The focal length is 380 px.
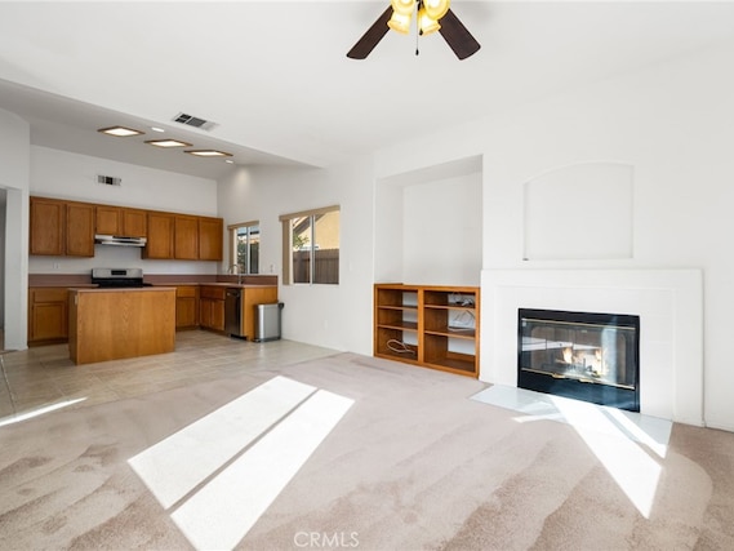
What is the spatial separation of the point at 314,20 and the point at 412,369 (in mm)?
3508

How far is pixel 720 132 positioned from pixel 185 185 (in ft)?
27.6

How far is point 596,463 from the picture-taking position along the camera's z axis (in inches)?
86.8

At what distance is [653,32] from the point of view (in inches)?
102

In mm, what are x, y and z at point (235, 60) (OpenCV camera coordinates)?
(-1042, -1713, 3070)

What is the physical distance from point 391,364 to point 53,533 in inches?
136

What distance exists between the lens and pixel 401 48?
9.43 ft

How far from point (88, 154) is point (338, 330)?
5431mm

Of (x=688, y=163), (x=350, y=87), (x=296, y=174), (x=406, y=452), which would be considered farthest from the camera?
(x=296, y=174)

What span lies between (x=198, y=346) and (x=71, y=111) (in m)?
3.38

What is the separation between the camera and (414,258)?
5.41 metres

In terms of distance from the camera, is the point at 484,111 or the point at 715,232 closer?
the point at 715,232

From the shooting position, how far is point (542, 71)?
3.12 metres

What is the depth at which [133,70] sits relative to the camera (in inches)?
128

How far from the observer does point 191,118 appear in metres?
4.17

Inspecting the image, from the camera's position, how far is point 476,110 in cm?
388

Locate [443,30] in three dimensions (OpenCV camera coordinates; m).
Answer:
(0.47, -1.51, 2.33)

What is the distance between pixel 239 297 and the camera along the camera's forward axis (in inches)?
257

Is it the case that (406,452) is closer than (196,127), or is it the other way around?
(406,452)

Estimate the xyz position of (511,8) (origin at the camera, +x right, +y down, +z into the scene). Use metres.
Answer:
(0.92, -1.70, 2.40)

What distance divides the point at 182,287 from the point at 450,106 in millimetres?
6257

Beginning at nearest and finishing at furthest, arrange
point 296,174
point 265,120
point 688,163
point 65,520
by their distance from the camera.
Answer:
1. point 65,520
2. point 688,163
3. point 265,120
4. point 296,174

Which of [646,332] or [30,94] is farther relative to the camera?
[30,94]
